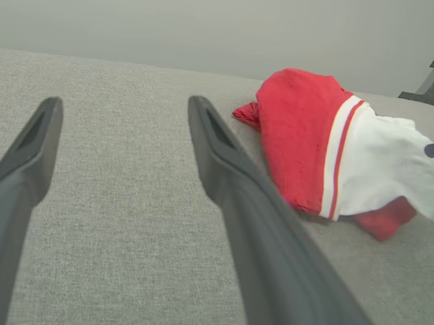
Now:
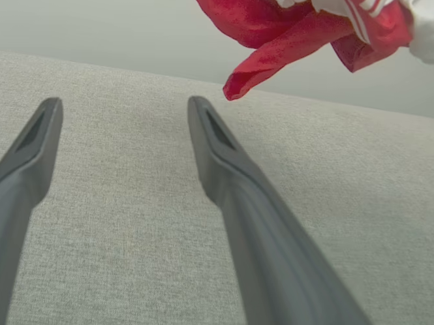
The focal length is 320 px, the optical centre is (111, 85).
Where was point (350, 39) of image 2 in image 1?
moved
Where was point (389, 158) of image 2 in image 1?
hidden
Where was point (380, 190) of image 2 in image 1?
hidden
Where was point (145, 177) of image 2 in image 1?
[88, 181]
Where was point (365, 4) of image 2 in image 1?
moved
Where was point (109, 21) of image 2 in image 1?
[61, 5]
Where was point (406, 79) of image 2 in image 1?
[359, 58]
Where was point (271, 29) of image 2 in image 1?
moved
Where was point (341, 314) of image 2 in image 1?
on the gripper
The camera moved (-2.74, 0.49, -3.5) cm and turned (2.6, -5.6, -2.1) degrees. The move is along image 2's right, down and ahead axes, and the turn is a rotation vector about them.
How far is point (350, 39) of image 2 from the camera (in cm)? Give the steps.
Match in image 1: it moved, so can't triangulate
Depth ≈ 20.9 cm
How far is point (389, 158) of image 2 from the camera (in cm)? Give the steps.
Match in image 1: hidden, so can't triangulate
Depth ≈ 36.8 cm
